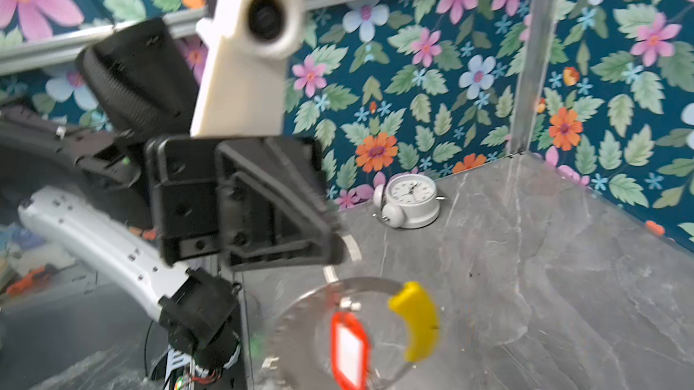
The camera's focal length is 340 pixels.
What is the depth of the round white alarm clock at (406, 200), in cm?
66.9
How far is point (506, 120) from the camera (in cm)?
86.1
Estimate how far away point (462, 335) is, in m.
0.501
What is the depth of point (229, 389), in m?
0.477
